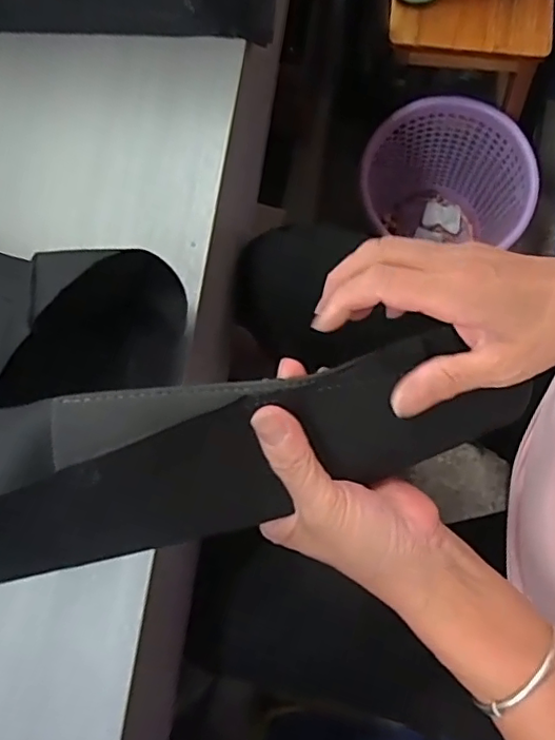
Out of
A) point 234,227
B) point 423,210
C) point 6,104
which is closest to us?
point 6,104

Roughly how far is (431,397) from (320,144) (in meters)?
0.727

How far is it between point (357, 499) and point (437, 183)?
973 millimetres

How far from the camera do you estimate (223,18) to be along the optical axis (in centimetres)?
48.6

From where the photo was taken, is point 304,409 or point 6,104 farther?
point 6,104

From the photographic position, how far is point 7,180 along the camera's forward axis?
1.665 ft

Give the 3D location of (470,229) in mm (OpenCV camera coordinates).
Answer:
(386, -275, 1146)

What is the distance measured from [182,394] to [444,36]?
748 mm

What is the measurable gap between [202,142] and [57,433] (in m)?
0.277

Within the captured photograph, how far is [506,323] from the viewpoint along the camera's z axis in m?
0.291

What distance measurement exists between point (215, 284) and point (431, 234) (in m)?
0.703

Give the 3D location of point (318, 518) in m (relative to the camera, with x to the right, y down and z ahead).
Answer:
(0.024, 0.075, 0.305)

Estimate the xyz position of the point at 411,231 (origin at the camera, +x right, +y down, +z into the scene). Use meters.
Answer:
(0.276, -0.276, 1.183)

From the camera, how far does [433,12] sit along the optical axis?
2.672 ft

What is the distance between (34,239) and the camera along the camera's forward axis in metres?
0.493

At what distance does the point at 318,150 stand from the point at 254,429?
2.432 feet

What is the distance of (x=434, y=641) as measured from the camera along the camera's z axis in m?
0.308

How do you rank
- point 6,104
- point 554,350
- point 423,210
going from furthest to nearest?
point 423,210
point 6,104
point 554,350

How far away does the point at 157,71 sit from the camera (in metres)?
0.497

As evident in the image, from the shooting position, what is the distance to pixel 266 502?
31.5cm

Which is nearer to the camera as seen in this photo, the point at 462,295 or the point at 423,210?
the point at 462,295

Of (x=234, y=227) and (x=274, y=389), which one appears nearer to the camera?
(x=274, y=389)

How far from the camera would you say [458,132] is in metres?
0.986
